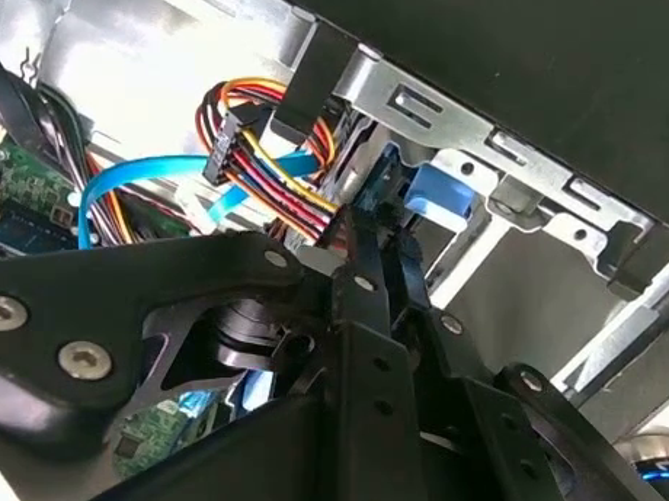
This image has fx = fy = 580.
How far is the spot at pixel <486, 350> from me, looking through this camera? 253 millimetres
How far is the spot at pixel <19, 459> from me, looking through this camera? 64 millimetres
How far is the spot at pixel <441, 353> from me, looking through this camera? 113 millimetres
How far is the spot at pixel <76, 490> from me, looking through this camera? 64 millimetres
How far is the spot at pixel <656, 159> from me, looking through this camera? 123 millimetres
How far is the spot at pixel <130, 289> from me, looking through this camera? 85 millimetres
